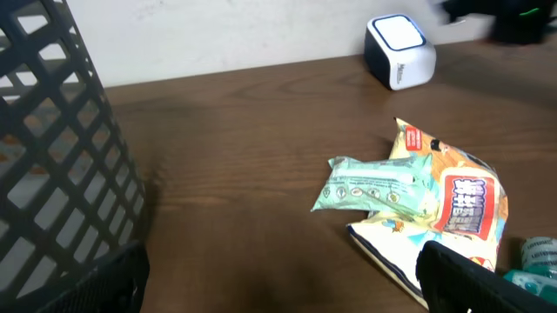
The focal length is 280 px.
Figure out whether the point at x=520, y=57 or the point at x=426, y=294 is nearer the camera.
The point at x=426, y=294, by the look of it.

Which of the point at x=278, y=36 or the point at x=422, y=189 is the shorter distance from the camera?
That would be the point at x=422, y=189.

What's the 3D distance the point at x=422, y=189 to the point at x=426, y=294?
approx 20.5 centimetres

How much distance separates the camera from the point at x=410, y=211?
Around 26.8 centimetres.

distance from camera to the point at x=362, y=30?
56.9 centimetres.

